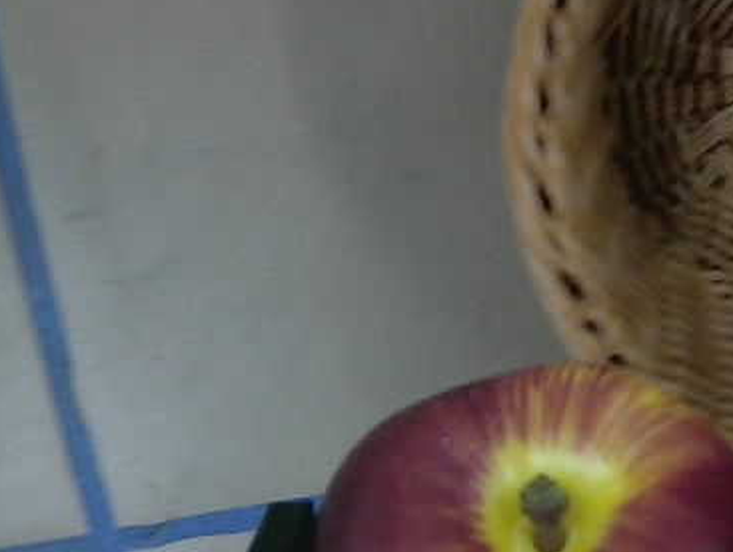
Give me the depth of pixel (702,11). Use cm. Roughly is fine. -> 28 centimeters
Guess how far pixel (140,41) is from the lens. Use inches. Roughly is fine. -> 11 inches
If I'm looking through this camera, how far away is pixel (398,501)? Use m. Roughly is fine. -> 0.13 meters
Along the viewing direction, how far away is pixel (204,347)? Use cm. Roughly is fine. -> 32 centimeters
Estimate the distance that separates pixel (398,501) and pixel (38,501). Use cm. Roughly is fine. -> 24 centimeters
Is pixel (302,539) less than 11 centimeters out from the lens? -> no
